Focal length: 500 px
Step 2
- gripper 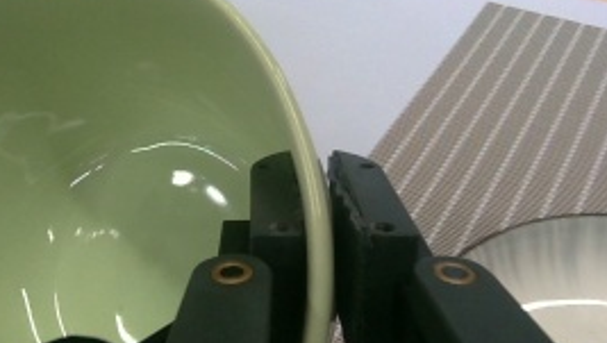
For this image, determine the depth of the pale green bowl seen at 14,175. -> 0.115 metres.
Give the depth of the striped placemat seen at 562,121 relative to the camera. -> 0.281 metres.
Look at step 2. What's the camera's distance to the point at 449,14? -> 0.355 metres.
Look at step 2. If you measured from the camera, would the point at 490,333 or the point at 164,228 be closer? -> The point at 490,333.
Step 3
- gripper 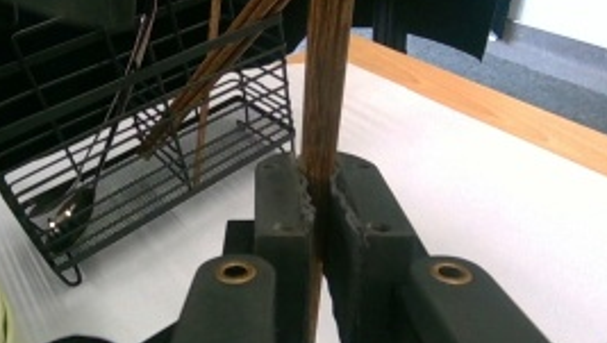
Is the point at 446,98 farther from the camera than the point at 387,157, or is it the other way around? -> The point at 446,98.
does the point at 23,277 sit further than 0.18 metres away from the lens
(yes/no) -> Yes.
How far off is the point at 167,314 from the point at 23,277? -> 0.113 metres.
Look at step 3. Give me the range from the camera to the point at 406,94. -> 0.479 metres.
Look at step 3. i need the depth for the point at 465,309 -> 0.064 metres.
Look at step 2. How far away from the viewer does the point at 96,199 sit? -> 0.132 metres.
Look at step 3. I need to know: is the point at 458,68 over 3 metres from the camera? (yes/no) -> No.
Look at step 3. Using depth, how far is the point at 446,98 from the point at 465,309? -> 0.463 metres.
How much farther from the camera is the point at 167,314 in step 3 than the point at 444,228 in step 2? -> 0.061 metres.
